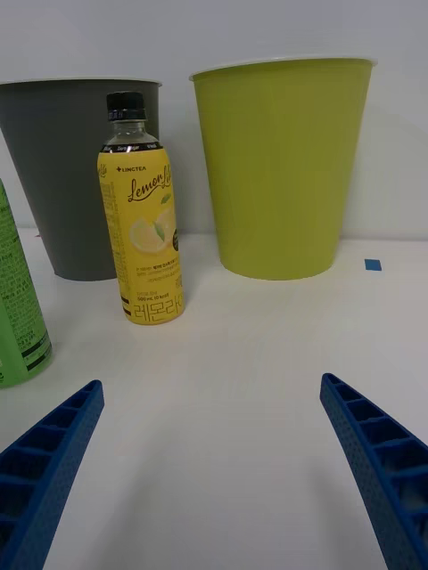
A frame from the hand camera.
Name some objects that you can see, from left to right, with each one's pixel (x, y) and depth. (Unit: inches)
1. dark gray bin: [54, 132]; 14.4 in
2. yellow lemon drink bottle: [134, 168]; 11.1 in
3. yellow-green bin: [280, 137]; 13.8 in
4. blue square sticker: [371, 264]; 18.1 in

